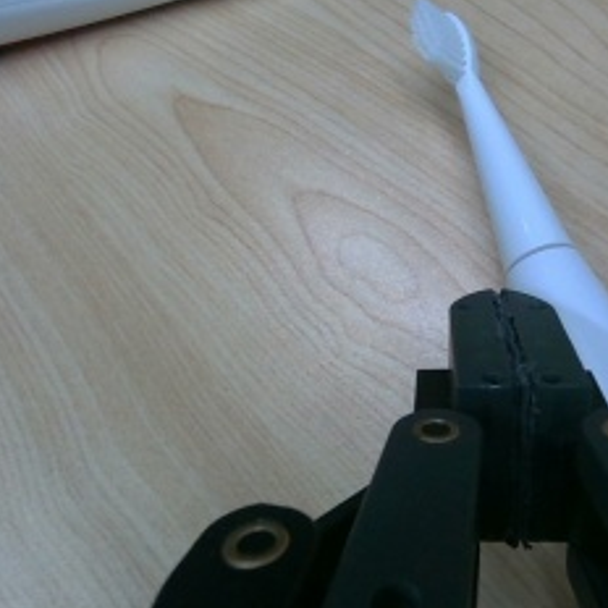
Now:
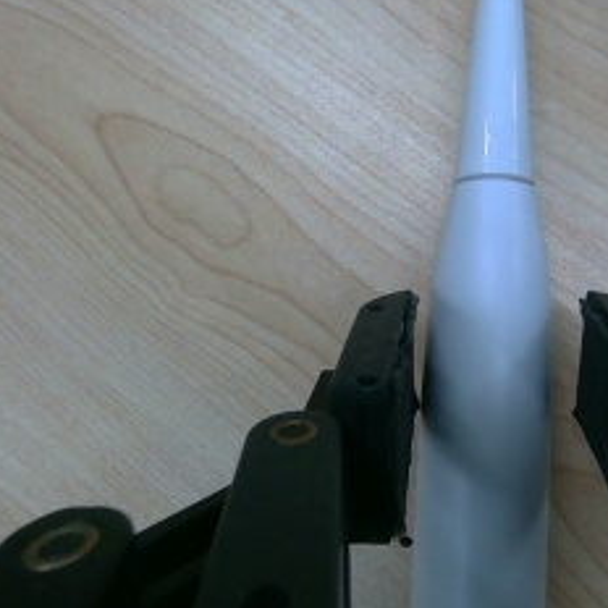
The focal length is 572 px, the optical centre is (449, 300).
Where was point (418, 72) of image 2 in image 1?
[578, 175]
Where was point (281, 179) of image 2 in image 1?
[451, 250]
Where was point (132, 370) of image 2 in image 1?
[284, 408]
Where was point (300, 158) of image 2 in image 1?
[470, 234]
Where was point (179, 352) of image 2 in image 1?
[334, 395]
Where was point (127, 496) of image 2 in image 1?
hidden
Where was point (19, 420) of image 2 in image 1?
[163, 448]
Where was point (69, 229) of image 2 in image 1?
[252, 278]
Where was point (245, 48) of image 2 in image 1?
[430, 150]
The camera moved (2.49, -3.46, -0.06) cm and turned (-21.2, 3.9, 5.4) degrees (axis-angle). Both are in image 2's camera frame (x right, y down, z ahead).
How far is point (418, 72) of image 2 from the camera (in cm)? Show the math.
Same point in image 1: (578, 175)
Lens distortion: small
Corrected for the turn = (578, 175) rotated by (21.2, -3.9, -5.4) degrees = (531, -88)
Shift in y = -88 − 72 = -160 px
Pixels from centre = -88 − 300 = -388 px
Depth = (focal length × move down − pixels from centre × move ahead) ÷ shift = (572 × (-3.46) − (-388) × (-0.06)) ÷ (-160) = (-1979.12 − 23.28) ÷ (-160) = -2002.4 ÷ (-160) = 12.5 cm
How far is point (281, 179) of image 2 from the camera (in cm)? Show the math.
Same point in image 1: (451, 250)
Lens distortion: small
Corrected for the turn = (451, 250) rotated by (21.2, -3.9, -5.4) degrees = (394, 20)
Shift in y = 20 − 179 = -159 px
Pixels from centre = 20 − 300 = -280 px
Depth = (focal length × move down − pixels from centre × move ahead) ÷ shift = (572 × (-3.46) − (-280) × (-0.06)) ÷ (-159) = (-1979.12 − 16.8) ÷ (-159) = -1995.92 ÷ (-159) = 12.6 cm
